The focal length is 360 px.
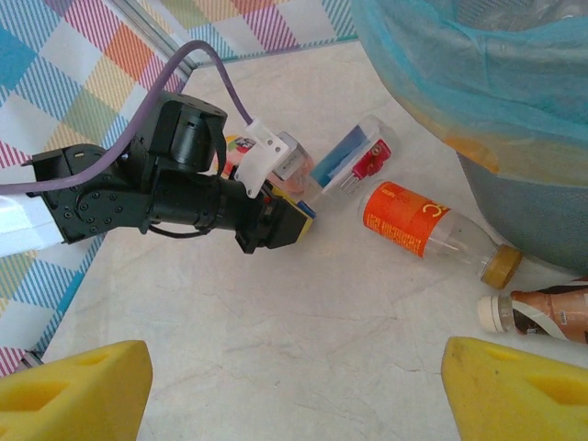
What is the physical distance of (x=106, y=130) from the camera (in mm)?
783

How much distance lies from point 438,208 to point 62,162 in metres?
0.342

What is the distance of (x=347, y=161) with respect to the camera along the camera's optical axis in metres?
0.445

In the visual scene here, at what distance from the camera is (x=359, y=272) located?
0.427 m

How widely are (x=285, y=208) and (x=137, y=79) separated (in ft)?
2.061

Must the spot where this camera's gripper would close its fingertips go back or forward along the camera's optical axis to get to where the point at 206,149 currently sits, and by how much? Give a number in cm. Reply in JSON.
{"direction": "forward", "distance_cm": 23.4}

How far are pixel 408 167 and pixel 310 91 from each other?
246mm

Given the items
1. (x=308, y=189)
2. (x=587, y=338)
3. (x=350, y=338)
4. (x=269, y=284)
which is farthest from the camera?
(x=308, y=189)

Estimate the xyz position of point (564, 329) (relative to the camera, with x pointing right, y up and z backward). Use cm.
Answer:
(21.4, -8.4, -27.8)

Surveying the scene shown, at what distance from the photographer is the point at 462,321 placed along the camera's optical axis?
1.150ft

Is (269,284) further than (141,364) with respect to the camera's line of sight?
Yes

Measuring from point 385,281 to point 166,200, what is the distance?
0.817ft

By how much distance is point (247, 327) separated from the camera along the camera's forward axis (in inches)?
18.74

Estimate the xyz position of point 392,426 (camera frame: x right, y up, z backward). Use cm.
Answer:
(9.9, -19.7, -34.3)

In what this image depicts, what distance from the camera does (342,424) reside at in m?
0.367

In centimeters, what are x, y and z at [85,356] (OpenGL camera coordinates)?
(-4.6, -3.0, -8.1)

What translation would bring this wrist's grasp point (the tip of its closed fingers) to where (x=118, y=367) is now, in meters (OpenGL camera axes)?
(-0.038, 0.003, 0.015)

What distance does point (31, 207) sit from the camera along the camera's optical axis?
0.278 metres

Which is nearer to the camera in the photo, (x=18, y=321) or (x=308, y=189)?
(x=308, y=189)

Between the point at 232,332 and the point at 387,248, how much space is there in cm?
23.2

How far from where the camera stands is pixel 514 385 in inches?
2.59

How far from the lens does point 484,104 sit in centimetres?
15.6

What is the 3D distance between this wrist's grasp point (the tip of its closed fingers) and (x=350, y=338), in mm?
328

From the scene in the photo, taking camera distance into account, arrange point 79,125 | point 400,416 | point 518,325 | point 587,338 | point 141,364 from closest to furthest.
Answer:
1. point 141,364
2. point 587,338
3. point 518,325
4. point 400,416
5. point 79,125

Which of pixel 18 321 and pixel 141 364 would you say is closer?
pixel 141 364

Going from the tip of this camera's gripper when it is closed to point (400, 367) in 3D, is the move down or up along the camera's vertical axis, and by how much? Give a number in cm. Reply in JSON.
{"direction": "down", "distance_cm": 11.2}

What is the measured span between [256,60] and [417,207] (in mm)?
531
